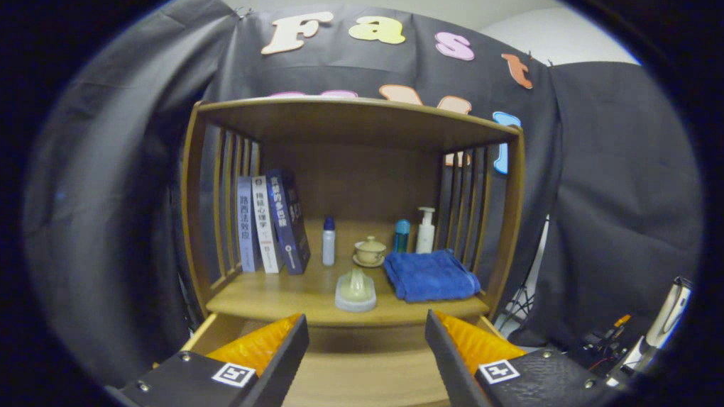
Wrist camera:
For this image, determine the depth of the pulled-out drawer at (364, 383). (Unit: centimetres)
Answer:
About 28 cm
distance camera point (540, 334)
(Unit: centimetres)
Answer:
About 86 cm
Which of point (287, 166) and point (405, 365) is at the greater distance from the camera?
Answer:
Point (287, 166)
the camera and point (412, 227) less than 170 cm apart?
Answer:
Yes
